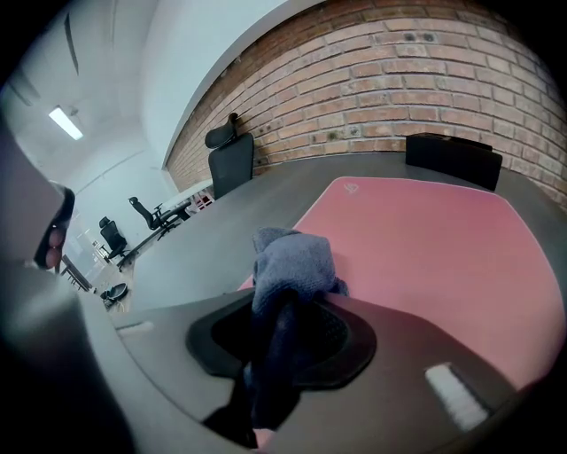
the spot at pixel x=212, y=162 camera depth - 90.5 centimetres.
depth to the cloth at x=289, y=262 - 9.5 centimetres.
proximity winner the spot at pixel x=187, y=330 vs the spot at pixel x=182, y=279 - The spot at pixel x=187, y=330.
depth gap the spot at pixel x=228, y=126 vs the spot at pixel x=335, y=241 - 49.1 centimetres.
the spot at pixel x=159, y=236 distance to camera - 247.6 centimetres.
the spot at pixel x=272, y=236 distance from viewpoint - 13.0 centimetres.
